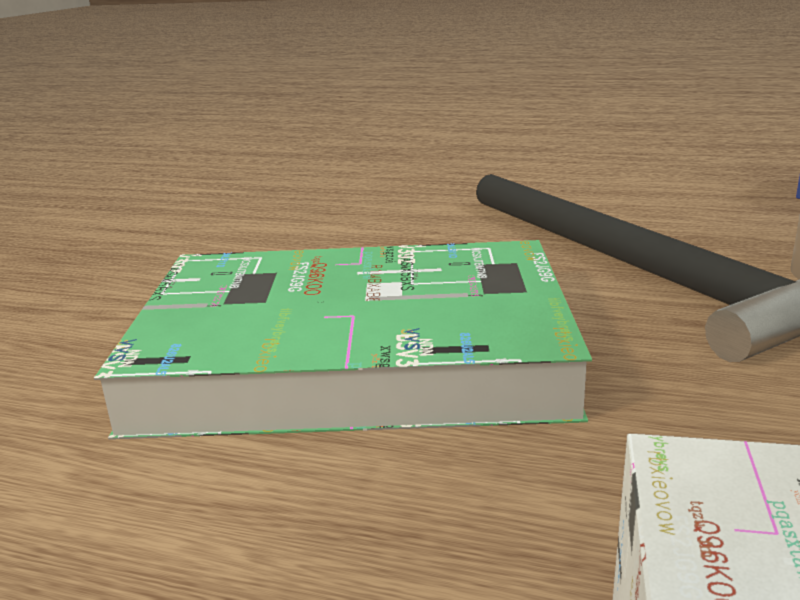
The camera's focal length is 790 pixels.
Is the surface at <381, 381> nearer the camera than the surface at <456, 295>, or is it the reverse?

surface at <381, 381>

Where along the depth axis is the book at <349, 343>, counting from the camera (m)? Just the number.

0.357

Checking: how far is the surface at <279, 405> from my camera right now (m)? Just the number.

0.346

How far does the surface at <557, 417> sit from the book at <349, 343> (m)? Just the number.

0.098

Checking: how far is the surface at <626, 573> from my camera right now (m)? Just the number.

0.199

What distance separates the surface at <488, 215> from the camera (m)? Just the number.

0.607

